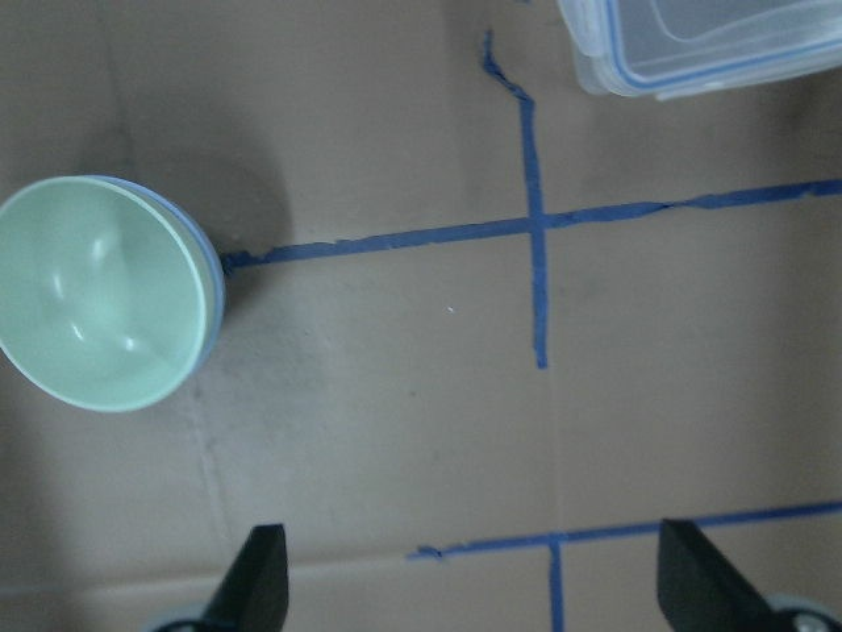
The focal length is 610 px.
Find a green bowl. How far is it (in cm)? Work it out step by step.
Location: (112, 290)
Opposite edges: (112, 178), (112, 411)
Size in the image = 411 - 178 = 233 px
Actual size: about 14.0 cm
Depth = focal length * actual size / size in the image = 610 * 14.0 / 233 = 36.7 cm
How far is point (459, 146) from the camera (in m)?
0.386
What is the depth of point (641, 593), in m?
0.472
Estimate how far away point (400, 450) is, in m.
0.439
